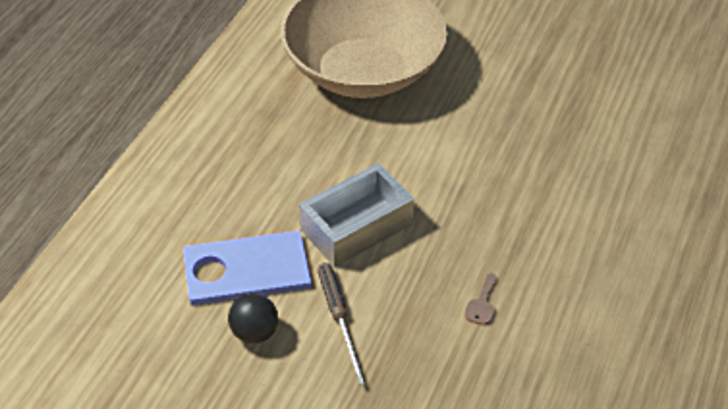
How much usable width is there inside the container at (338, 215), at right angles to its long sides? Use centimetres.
4.1 centimetres
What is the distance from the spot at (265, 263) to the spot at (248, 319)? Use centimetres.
8.8 centimetres
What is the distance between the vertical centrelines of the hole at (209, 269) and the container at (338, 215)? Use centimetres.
14.3 centimetres
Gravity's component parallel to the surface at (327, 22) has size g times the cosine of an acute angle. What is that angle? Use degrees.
41°
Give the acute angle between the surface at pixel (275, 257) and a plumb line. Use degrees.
90°
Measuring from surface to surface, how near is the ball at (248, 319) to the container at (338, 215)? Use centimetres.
7.7 centimetres
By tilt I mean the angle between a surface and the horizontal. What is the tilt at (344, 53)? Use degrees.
1°
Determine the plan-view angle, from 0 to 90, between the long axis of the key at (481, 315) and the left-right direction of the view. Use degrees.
70°
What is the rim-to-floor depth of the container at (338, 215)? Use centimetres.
2.9 centimetres
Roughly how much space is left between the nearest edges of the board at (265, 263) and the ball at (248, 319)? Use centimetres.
1.9 centimetres
